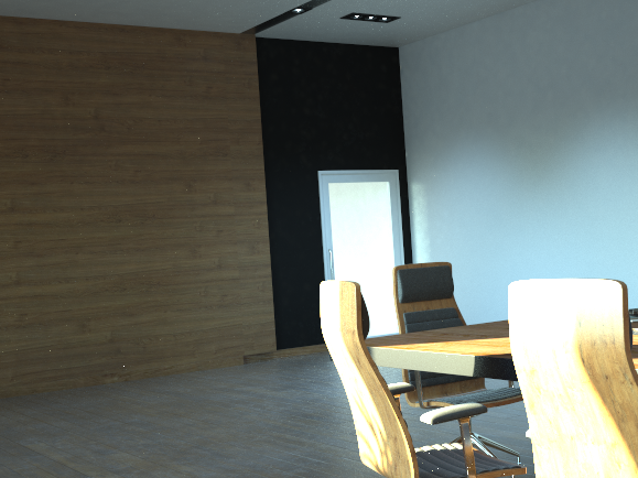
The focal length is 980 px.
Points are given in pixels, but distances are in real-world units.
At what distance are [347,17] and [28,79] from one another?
3387 mm

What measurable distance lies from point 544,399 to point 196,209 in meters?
8.28

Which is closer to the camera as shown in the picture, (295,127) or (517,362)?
(517,362)

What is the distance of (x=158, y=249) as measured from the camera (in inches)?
409

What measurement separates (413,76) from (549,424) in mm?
9838

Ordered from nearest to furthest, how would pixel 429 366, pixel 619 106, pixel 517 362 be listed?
1. pixel 517 362
2. pixel 429 366
3. pixel 619 106

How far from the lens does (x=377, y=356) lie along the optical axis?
4212 millimetres

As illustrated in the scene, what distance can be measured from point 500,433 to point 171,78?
19.7ft

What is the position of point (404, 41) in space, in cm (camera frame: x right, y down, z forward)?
(106, -243, 1205)

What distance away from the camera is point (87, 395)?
9186mm

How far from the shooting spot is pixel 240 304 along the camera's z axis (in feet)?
35.8

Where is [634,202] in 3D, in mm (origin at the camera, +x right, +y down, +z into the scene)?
(3059, -358, 9432)

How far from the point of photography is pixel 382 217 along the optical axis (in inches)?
480

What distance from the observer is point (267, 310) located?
11.1 meters

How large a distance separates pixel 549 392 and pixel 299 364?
8.06 metres

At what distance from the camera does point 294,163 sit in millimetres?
11485

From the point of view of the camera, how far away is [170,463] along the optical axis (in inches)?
233

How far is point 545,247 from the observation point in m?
10.4

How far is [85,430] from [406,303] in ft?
10.4

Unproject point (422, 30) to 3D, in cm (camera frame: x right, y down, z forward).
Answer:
(122, -245, 1148)

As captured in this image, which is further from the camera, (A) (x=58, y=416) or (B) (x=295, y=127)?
(B) (x=295, y=127)

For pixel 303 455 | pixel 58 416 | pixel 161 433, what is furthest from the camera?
pixel 58 416

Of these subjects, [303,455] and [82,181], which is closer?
[303,455]
